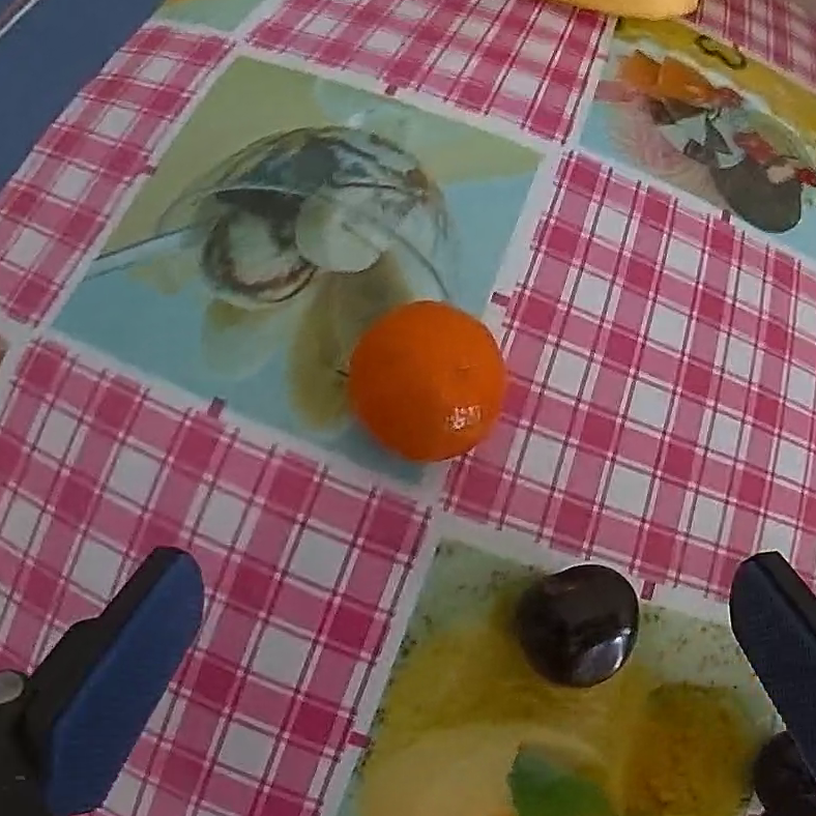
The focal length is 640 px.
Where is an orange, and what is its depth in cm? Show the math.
Pixel: (425, 372)
Endpoints: (377, 319), (479, 440)
Apparent size = sqrt((479 - 377)**2 + (440 - 319)**2) = 158 px
Actual size ~ 3.7 cm
Depth = focal length * actual size / apparent size = 640 * 3.7 / 158 = 15.0 cm
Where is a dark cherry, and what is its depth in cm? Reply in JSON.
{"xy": [580, 615], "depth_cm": 13.4}
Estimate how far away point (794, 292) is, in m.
0.21
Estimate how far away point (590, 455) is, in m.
0.17
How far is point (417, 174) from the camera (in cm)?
19.5
